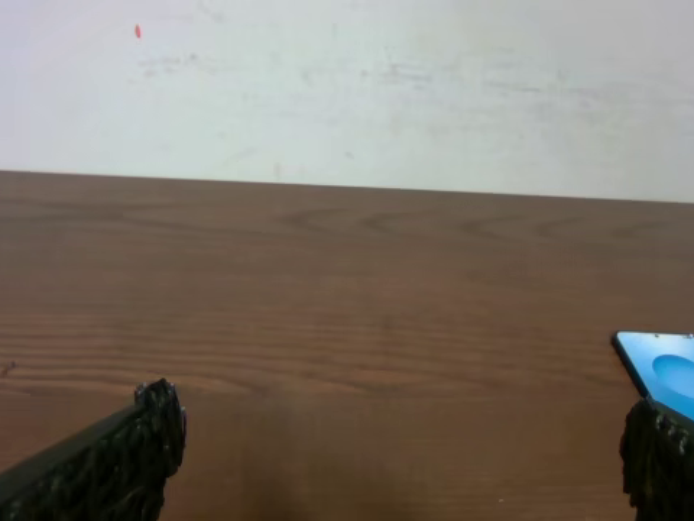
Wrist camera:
How far do I need to slide sideways to line up with the phone? Roughly is fine. Answer in a sentence.
=> The TCP must translate sideways to align with the phone, by 21 cm right.
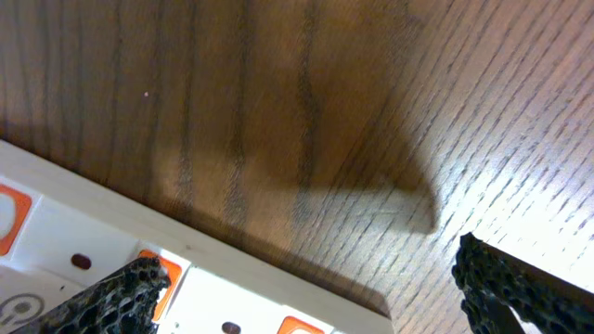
How far do I need to slide sideways to line up with the orange-framed switch at (21, 199)? Roughly is fine. Answer in a sentence.
=> The TCP must translate sideways to align with the orange-framed switch at (21, 199), by 9 cm left.
